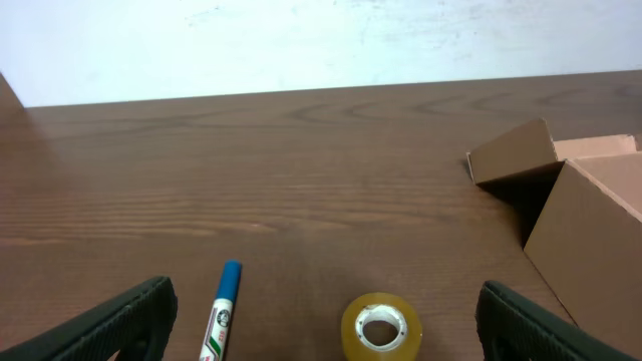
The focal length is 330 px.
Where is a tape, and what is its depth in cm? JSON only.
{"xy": [377, 306], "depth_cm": 23.8}
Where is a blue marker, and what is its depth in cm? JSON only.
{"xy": [224, 319], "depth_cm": 24.4}
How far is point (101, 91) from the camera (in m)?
0.599
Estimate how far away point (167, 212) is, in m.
0.363
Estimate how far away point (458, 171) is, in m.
0.389
